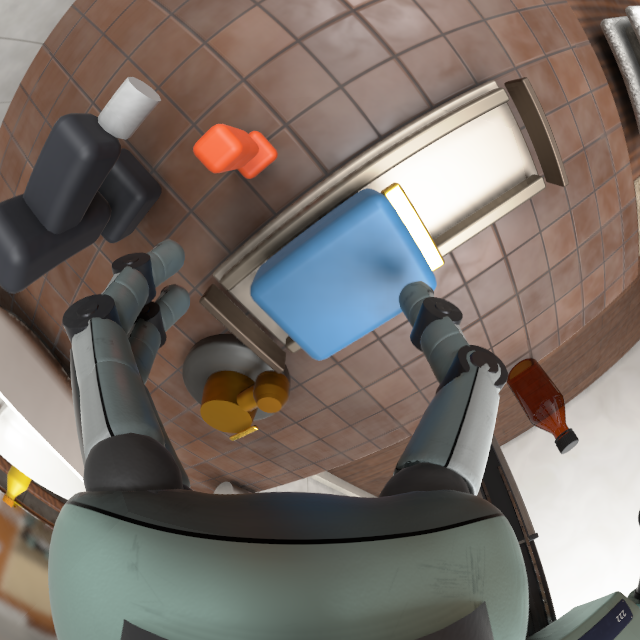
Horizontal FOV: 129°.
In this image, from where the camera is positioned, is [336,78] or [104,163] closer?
[104,163]

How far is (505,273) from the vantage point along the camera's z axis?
0.772ft

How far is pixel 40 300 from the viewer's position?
0.23 meters

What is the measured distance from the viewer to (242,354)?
0.26 m

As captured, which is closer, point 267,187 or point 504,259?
point 267,187

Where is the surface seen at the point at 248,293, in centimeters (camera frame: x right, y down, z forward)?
(-5.9, -2.2, 22.7)

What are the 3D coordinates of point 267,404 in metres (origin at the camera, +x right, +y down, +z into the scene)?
(-0.042, 0.068, 0.219)

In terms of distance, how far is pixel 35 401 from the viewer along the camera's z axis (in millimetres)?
188

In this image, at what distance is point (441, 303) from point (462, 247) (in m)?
0.14

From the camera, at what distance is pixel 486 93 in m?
0.13

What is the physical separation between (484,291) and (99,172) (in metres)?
0.31

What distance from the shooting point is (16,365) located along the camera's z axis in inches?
7.07

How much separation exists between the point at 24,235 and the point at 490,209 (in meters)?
0.28

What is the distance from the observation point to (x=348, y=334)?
0.17 metres

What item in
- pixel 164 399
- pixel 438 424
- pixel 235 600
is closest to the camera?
pixel 235 600

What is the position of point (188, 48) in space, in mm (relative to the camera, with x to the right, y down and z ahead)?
(-99, -205, 126)

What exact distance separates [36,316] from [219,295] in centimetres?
30.8

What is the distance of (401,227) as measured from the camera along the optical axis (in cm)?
13.8

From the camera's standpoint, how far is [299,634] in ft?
0.05

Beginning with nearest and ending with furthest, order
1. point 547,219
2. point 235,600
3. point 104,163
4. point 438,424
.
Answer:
point 235,600
point 438,424
point 104,163
point 547,219

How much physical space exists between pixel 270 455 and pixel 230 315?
0.27 metres

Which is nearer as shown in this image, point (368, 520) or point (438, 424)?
point (368, 520)

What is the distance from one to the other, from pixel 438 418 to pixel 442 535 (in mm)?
38
